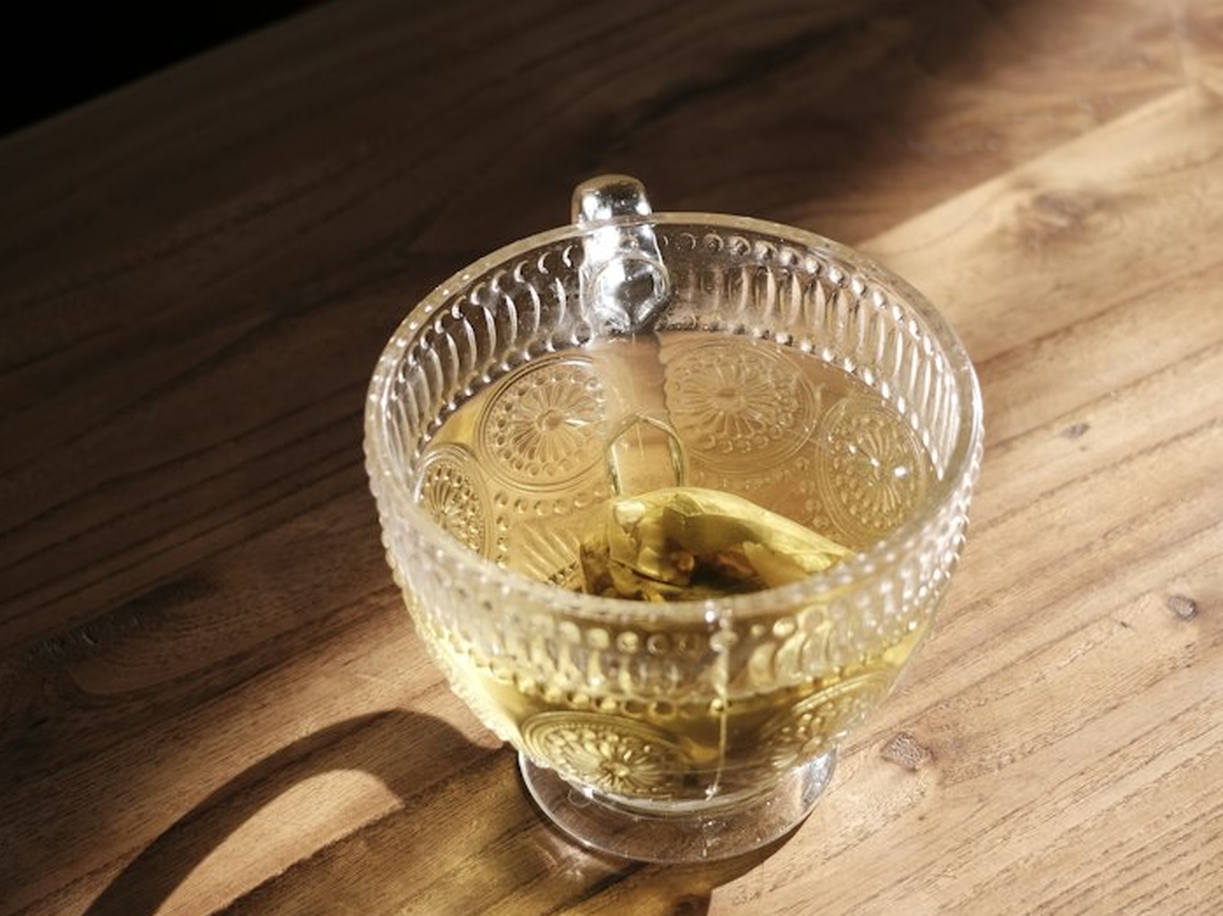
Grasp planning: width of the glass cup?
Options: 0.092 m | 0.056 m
0.092 m
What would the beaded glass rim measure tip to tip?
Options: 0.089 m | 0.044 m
0.089 m
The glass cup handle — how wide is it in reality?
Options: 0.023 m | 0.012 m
0.012 m
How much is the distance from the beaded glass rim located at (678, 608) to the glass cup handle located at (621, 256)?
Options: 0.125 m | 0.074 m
0.074 m
